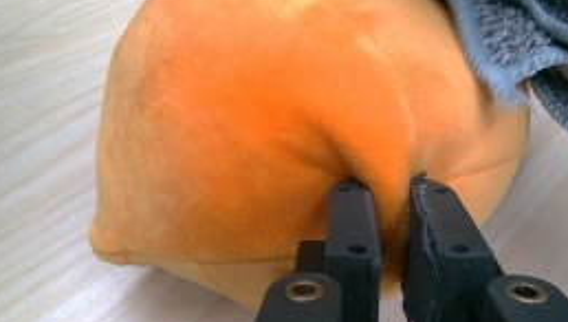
### Report the depth value at the orange plush seen at (278, 117). Reply in plain English.
Relative to the camera, the orange plush seen at (278, 117) sits at a depth of 9.4 cm.

### Report the depth value at the spot at (130, 140). Reply in plain English.
Relative to the camera, the spot at (130, 140) sits at a depth of 10.6 cm.

### Report the depth value at the spot at (300, 111). Reply in plain English.
Relative to the camera, the spot at (300, 111) sits at a depth of 9.3 cm.

### Report the depth value at the spot at (159, 226). Reply in plain English.
Relative to the camera, the spot at (159, 226) sits at a depth of 11.0 cm.

### Report the depth value at the spot at (130, 102). Reply in plain English.
Relative to the camera, the spot at (130, 102) sits at a depth of 10.5 cm.

### Report the depth value at the spot at (86, 263). Reply in plain English.
Relative to the camera, the spot at (86, 263) sits at a depth of 18.5 cm.

